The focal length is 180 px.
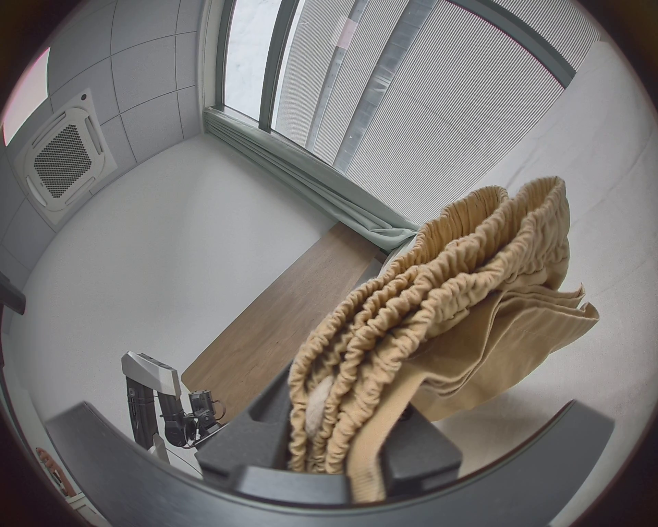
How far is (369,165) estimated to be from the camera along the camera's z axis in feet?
3.463

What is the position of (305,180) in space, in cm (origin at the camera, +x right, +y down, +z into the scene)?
(-16.5, -62.7, 125.8)

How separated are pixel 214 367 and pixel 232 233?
2.751ft

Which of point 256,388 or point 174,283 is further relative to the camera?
point 174,283

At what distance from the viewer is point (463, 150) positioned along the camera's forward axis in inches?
26.53

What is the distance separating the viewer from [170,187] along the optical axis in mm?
1148

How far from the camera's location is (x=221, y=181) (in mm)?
1311

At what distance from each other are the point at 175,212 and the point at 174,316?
79.8cm

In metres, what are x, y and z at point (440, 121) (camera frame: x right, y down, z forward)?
(0.578, -0.728, 0.655)

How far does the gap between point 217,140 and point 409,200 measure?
6.924 ft

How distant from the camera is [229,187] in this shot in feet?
4.280

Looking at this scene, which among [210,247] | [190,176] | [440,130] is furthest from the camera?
[190,176]

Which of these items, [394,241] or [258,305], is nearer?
[258,305]

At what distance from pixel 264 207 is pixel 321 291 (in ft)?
2.595

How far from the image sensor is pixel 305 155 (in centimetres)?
118.0

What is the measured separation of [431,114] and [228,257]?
1431 millimetres

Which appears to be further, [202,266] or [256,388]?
[202,266]

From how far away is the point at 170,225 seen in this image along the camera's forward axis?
101.1 cm

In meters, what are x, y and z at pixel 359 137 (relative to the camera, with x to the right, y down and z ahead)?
(0.202, -0.807, 0.979)

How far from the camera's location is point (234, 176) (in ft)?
4.507

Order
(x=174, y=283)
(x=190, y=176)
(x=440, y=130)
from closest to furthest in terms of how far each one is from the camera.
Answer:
(x=440, y=130), (x=174, y=283), (x=190, y=176)

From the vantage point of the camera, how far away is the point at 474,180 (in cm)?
72.0

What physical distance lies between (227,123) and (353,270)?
5.994 feet
